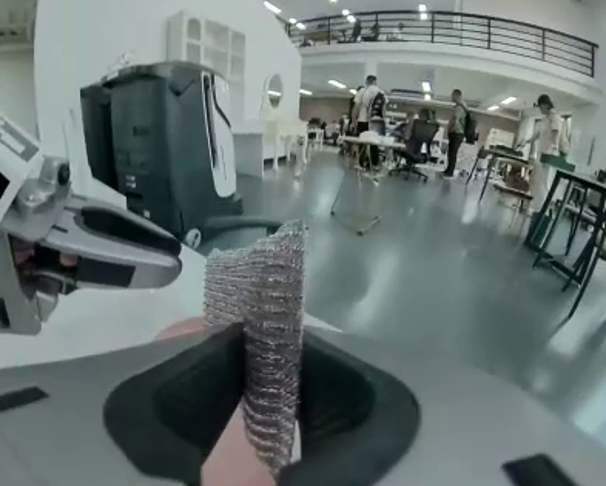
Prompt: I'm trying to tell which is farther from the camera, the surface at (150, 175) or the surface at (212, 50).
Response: The surface at (212, 50)

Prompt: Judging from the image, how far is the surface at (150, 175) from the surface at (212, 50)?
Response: 1919 millimeters

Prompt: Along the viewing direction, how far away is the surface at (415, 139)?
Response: 3236 millimeters

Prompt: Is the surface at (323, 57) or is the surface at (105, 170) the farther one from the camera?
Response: The surface at (323, 57)

